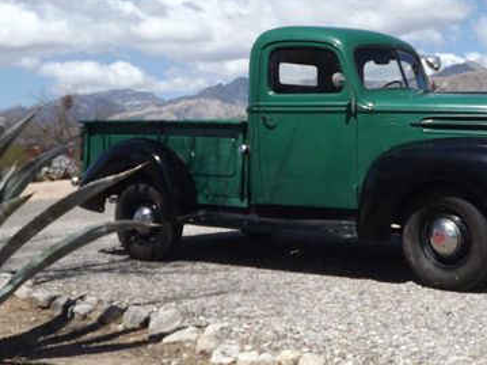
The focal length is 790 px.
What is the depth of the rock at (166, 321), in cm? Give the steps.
Edges: (149, 321), (184, 321)
Physical span ≈ 21.7 cm
Span in the image = 184 - 149 = 35 px
Depth = focal length · physical span / span in the image = 790 · 21.7 / 35 = 489.8 cm
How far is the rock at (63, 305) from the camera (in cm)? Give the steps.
Edges: (53, 313), (70, 296)
Physical span ≈ 16.4 cm
Span in the image = √((70 - 53)² + (313 - 296)²) = 24 px
Depth = focal length · physical span / span in the image = 790 · 16.4 / 24 = 539.8 cm
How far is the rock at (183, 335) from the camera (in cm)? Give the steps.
Edges: (163, 337), (199, 334)
Physical span ≈ 21.2 cm
Span in the image = √((199 - 163)² + (337 - 334)²) = 36 px
Depth = focal length · physical span / span in the image = 790 · 21.2 / 36 = 465.2 cm
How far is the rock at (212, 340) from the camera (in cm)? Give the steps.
Edges: (222, 324), (199, 353)
Physical span ≈ 21.4 cm
Span in the image = √((222 - 199)² + (353 - 324)²) = 37 px
Depth = focal length · physical span / span in the image = 790 · 21.4 / 37 = 456.9 cm
